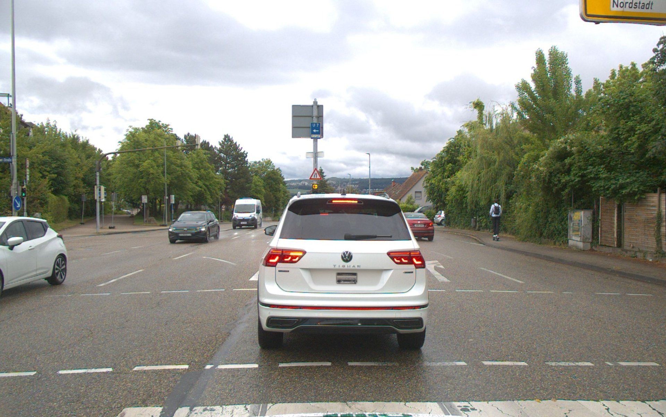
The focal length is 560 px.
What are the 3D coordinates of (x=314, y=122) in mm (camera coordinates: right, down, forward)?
(-1492, -4962, 35405)

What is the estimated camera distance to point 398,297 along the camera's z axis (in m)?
5.31

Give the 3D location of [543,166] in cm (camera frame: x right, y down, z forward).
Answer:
(770, -138, 2109)

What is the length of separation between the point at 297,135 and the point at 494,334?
29762 millimetres

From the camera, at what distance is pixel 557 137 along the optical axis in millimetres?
23718

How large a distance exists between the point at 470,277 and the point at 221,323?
6.85m

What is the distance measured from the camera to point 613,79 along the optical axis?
25.9 meters

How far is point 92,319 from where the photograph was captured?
7947 mm

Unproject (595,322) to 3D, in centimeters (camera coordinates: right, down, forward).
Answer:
(363, 158, 791)

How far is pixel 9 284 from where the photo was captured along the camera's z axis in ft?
33.0

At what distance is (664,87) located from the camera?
554 inches

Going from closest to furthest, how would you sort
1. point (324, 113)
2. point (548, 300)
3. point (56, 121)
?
point (548, 300), point (324, 113), point (56, 121)

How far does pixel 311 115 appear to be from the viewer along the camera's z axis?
35632mm

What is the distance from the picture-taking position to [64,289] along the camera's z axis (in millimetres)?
11432

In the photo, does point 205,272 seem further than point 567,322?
Yes

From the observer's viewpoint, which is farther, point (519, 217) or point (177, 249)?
point (519, 217)

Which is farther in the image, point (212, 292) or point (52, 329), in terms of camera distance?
point (212, 292)

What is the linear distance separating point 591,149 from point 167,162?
49.0 meters

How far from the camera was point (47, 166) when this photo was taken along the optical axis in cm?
4499

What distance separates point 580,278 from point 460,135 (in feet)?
93.0

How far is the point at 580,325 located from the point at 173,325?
5450 millimetres

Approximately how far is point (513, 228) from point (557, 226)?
886cm

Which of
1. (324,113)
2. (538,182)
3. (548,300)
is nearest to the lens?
(548,300)
